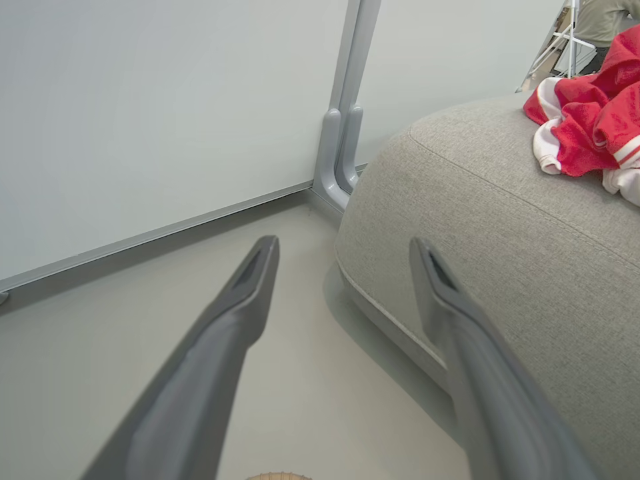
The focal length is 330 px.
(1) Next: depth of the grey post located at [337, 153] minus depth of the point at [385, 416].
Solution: 26.9 cm
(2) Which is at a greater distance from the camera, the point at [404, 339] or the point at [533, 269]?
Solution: the point at [404, 339]
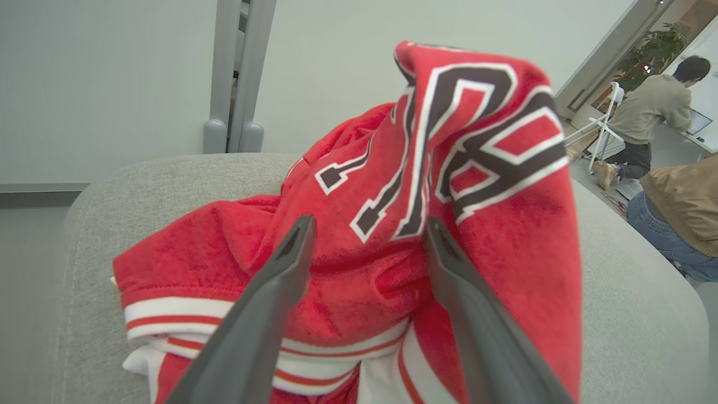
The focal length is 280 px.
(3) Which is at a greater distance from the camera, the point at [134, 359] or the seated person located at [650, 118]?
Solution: the seated person located at [650, 118]
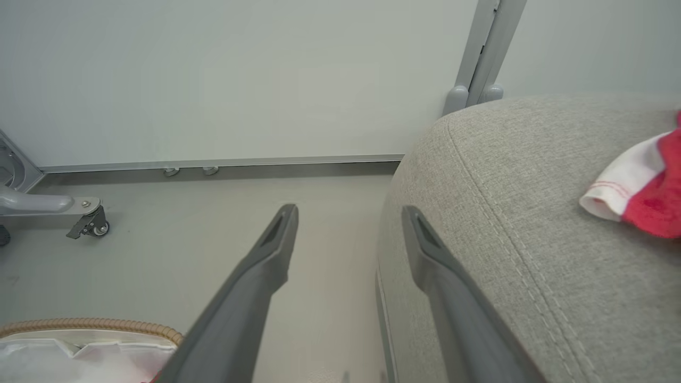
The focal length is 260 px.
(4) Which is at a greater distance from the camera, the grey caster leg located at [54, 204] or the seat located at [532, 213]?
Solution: the grey caster leg
